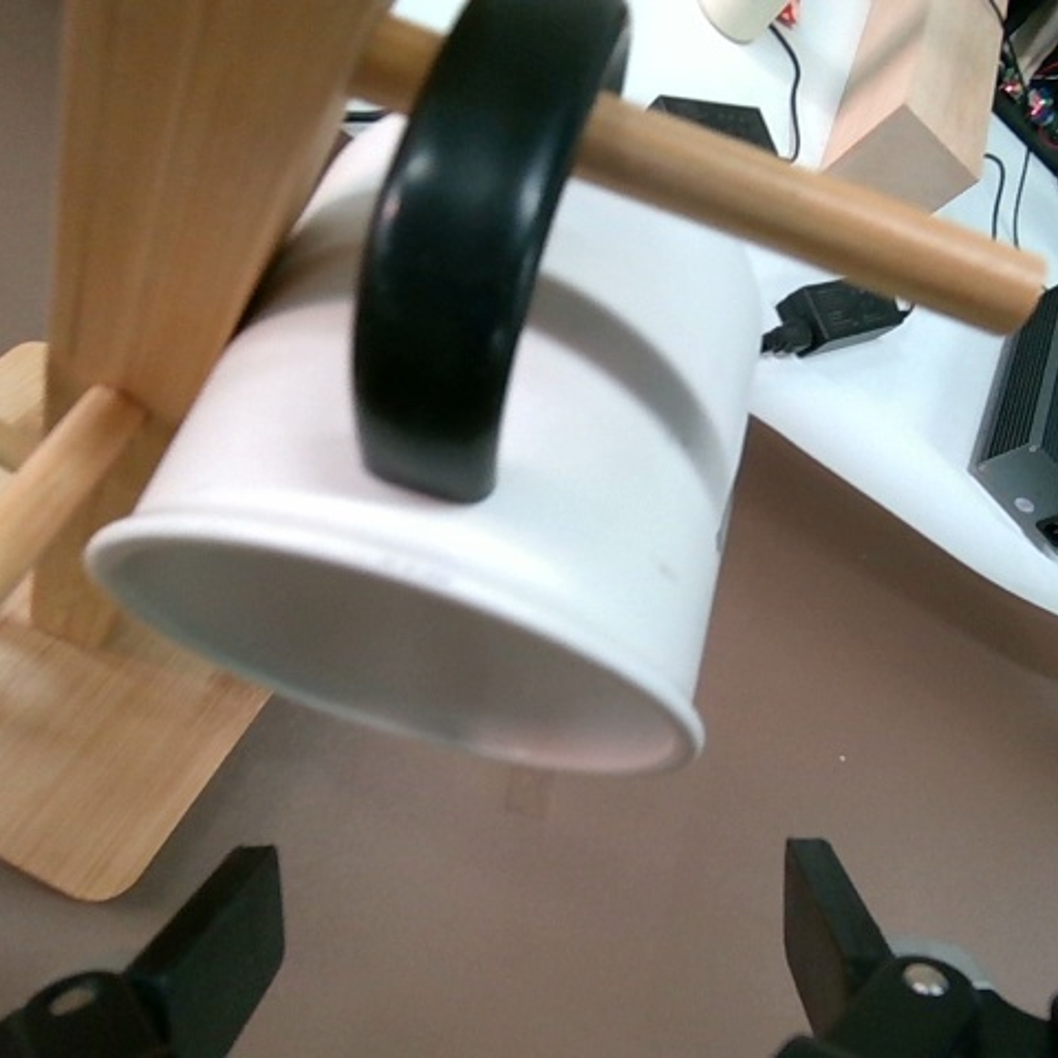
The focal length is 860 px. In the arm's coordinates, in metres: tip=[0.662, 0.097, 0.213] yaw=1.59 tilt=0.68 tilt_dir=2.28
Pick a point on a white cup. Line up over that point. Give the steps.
White cup: pixel (523, 627)
Where the gripper would land: (278, 846)
Gap right in the image ≈ -0.040 m (measured in the arm's xy plane; from this camera angle, the point appears right of the landing spot)
Gap up in the image ≈ 0.028 m
Image right, in the arm's axes = (cos(yaw), sin(yaw)) = (cos(1.59), sin(1.59)) = (-0.019, 1.000)
Image up, in the arm's axes = (-sin(yaw), cos(yaw)) = (-1.000, -0.019)
Move = gap right · image right + gap up · image up = -0.040 · (-0.019, 1.000) + 0.028 · (-1.000, -0.019) = (-0.027, -0.041) m
Target = tip + move = (0.662, 0.097) + (-0.027, -0.041) = (0.635, 0.056) m
Distance to move = √((-0.027)² + (-0.041)²) = 0.049 m
Lined up to begin with (within 0.02 m)? 0.049 ≥ 0.02, so no
